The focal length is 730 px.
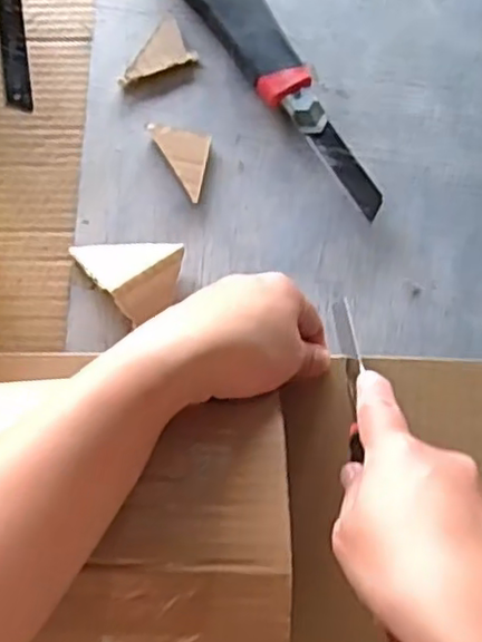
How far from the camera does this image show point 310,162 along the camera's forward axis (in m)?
0.47

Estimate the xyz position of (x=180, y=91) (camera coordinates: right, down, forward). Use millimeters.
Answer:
(-39, -140, 474)

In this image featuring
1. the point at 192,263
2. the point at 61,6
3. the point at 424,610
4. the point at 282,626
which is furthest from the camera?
the point at 61,6

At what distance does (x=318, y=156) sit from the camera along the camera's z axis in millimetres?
460

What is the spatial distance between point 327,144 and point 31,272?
0.20m

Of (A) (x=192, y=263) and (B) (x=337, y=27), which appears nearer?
(A) (x=192, y=263)

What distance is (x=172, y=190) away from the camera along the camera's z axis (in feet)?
1.49

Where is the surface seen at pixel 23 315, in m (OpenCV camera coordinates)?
(-0.131, -0.002, 0.431)

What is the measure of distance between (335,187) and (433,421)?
15.8 cm

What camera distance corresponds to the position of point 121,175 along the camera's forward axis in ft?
1.50

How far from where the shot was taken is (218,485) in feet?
1.01

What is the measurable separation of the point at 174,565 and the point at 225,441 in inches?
2.33

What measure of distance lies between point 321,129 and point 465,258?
0.12 m

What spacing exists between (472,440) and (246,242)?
6.83 inches

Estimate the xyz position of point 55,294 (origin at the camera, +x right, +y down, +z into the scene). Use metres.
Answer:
(-0.112, -0.014, 0.436)

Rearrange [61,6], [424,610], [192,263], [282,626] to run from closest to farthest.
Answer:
[424,610]
[282,626]
[192,263]
[61,6]

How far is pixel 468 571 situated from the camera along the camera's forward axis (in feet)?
0.79

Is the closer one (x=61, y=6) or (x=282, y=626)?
(x=282, y=626)

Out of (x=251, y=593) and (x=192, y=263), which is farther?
(x=192, y=263)

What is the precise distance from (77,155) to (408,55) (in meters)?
0.22

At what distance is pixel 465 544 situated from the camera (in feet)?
0.82

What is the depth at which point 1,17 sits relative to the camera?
486 millimetres

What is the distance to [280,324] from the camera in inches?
12.83
